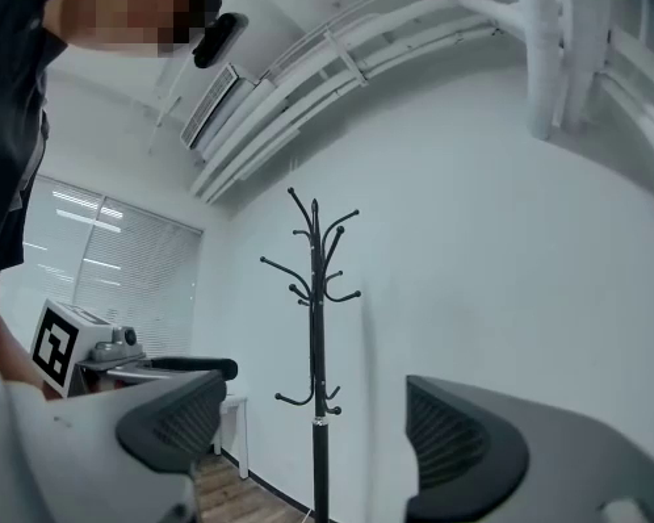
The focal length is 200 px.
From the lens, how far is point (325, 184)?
4.550 ft

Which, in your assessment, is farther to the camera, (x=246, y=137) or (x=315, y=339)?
(x=246, y=137)

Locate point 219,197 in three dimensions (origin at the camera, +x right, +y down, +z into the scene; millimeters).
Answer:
(-1310, -812, 2206)

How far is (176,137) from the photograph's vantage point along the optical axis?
1.800 meters

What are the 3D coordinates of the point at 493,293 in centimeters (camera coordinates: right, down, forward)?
(64.7, 11.3, 64.7)

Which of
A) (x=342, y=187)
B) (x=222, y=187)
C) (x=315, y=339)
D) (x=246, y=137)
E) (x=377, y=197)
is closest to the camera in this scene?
(x=315, y=339)

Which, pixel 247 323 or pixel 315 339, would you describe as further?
pixel 247 323

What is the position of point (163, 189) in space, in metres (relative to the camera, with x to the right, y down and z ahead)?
(-1.698, -0.794, 1.643)

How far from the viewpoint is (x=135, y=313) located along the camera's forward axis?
1231 mm

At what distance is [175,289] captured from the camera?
157.7 cm

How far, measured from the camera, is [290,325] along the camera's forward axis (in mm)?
1224

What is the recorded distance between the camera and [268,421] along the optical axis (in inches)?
43.11

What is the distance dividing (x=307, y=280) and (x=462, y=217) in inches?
35.77

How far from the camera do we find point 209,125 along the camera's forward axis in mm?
1390

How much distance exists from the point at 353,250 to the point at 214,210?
1.880 metres

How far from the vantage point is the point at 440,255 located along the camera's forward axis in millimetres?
814

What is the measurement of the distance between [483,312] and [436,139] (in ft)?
2.981

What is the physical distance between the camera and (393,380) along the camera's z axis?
0.771 meters

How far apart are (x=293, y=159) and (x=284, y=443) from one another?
7.520ft

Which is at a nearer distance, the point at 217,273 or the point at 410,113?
the point at 410,113

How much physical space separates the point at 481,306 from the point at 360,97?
69.15 inches

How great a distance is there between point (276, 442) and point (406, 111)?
2.385m

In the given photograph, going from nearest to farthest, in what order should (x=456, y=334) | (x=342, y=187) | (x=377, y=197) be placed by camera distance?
(x=456, y=334), (x=377, y=197), (x=342, y=187)
